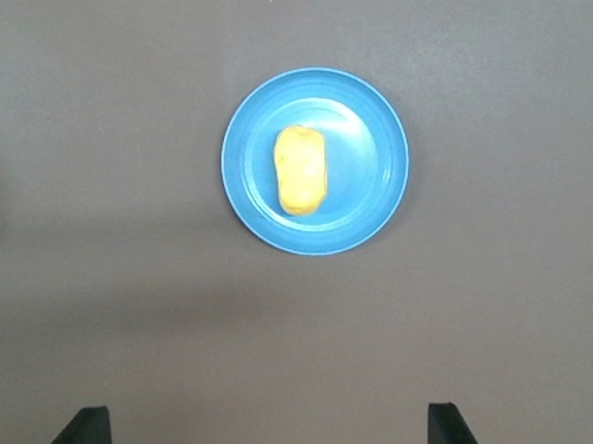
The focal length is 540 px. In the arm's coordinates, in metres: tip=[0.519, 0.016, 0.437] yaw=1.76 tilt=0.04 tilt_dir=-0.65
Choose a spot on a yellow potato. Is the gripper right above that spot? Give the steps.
Yellow potato: at (299, 149)
Spot straight below the gripper: (303, 215)
Error right in the image ≈ -0.001 m
Error up in the image ≈ 0.073 m
Image right, in the arm's axes = (cos(yaw), sin(yaw)) = (cos(1.76), sin(1.76)) = (-0.188, 0.982)
Image up, in the arm's axes = (-sin(yaw), cos(yaw)) = (-0.982, -0.188)
Move = error right × image right + error up × image up = -0.001 × (-0.188, 0.982) + 0.073 × (-0.982, -0.188) = (-0.071, -0.015) m
Goal = tip + move = (0.519, 0.016) + (-0.071, -0.015) = (0.448, 0.001) m
Length of the move = √((-0.071)² + (-0.015)²) = 0.073 m
Lined up (within 0.02 m)? 0.073 ≥ 0.02, so no
